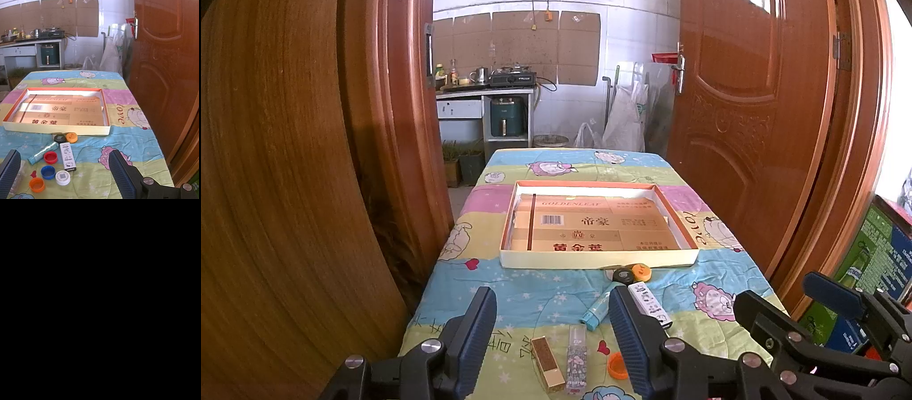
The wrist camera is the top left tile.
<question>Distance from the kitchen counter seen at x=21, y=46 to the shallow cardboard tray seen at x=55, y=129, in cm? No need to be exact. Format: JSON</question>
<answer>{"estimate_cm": 173}</answer>
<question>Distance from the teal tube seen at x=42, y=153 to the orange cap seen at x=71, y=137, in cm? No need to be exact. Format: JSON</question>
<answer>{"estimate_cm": 8}</answer>
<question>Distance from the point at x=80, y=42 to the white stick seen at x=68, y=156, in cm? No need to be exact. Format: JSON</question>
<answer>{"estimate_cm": 214}</answer>
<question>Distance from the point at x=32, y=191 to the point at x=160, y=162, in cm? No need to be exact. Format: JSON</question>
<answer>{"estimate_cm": 30}</answer>
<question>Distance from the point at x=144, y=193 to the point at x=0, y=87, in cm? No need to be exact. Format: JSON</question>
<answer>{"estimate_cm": 240}</answer>
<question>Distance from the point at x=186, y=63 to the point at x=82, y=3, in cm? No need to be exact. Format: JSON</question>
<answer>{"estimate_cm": 197}</answer>
